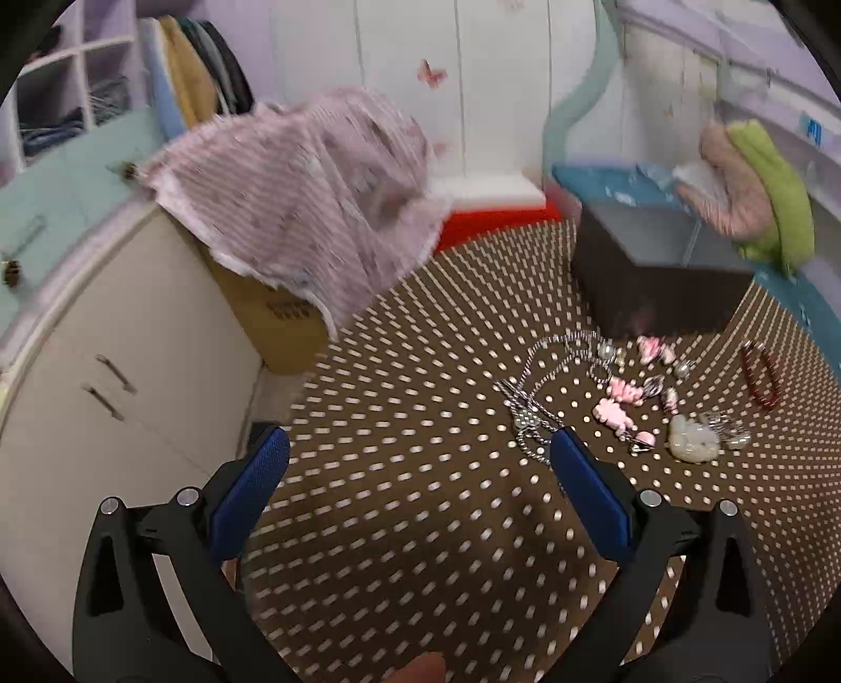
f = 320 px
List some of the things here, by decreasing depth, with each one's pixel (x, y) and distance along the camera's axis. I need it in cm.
cardboard box: [287, 331]; 95.3 cm
pink striped cloth: [324, 200]; 61.6 cm
silver chain necklace: [533, 425]; 16.7 cm
dark brown box: [650, 271]; 15.3 cm

